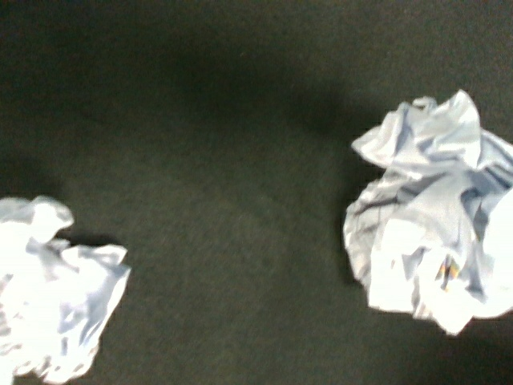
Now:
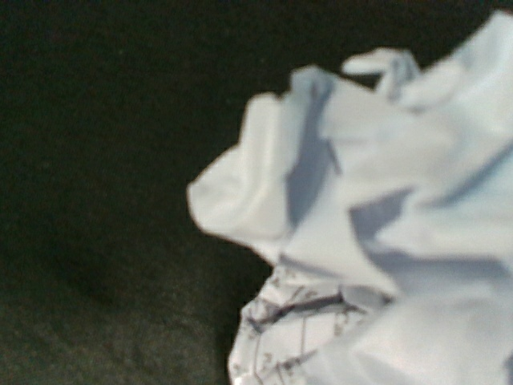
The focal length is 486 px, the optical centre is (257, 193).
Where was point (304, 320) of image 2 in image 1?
[379, 208]
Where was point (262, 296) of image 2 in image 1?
[360, 198]
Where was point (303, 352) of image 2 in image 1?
[379, 221]
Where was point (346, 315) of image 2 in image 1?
[399, 205]
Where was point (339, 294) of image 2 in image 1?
[396, 196]
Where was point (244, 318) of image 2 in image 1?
[348, 212]
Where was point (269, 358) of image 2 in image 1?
[363, 225]
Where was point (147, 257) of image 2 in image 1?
[299, 183]
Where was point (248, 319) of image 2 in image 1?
[349, 212]
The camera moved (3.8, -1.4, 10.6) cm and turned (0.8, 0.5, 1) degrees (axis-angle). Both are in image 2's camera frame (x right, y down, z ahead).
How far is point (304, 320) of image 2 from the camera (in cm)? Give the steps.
Same point in image 1: (379, 208)
Lens distortion: small
With the camera's turn undone = (379, 208) rotated by (-0.8, -0.5, -1) degrees = (375, 213)
Disparity in y = 213 - 320 = -107 px
Pixels from centre = 213 - 193 = 20 px
Depth = (focal length * move down - pixels from centre * move ahead) / disparity = (486 * (-1.4) - 20 * 10.6) / (-107) = (-680.4 - 212) / (-107) = -892.4 / (-107) = 8.3 cm
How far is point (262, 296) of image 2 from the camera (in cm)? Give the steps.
Same point in image 1: (360, 198)
Lens distortion: small
With the camera's turn undone = (360, 198) rotated by (-0.8, -0.5, -1) degrees = (356, 203)
Disparity in x = 356 - 262 = 94 px
Pixels from centre = 356 - 257 = 99 px
Depth = (focal length * move right - pixels from centre * move ahead) / disparity = (486 * 3.8 - 99 * 10.6) / 94 = (1846.8 - 1049.4) / 94 = 797.4 / 94 = 8.5 cm
